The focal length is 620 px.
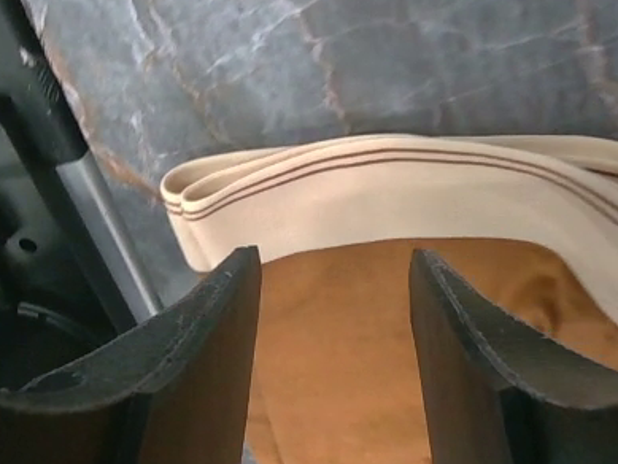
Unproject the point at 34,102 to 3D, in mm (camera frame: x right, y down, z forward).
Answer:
(-82, -39, 186)

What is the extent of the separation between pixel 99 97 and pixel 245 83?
0.04 m

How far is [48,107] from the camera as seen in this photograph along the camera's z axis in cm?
18.7

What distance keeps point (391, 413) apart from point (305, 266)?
0.225 ft

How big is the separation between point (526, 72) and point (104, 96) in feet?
0.39

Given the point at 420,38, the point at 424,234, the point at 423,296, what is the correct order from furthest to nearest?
1. the point at 424,234
2. the point at 420,38
3. the point at 423,296

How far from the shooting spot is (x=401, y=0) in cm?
15.2

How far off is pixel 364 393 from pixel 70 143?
13.0 centimetres

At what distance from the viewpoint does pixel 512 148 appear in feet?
0.50

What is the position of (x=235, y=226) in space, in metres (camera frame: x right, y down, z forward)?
(-0.021, -0.002, 0.183)

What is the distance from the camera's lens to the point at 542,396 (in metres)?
0.06

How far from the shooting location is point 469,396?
85mm

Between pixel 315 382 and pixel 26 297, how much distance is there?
0.349 ft

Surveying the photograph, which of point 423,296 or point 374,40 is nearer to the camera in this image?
point 423,296

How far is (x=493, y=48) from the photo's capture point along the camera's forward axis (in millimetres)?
157

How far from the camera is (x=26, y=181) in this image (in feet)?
0.65

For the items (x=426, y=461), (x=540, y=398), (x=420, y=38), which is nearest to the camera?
(x=540, y=398)

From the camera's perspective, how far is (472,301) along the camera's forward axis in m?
0.11

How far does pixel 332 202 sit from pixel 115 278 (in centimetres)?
9.3

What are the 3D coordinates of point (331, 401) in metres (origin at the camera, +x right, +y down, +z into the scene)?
(0.008, 0.061, 0.231)

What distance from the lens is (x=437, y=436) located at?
4.45 inches

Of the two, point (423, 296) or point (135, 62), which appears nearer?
point (423, 296)

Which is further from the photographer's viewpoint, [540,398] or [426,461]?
[426,461]
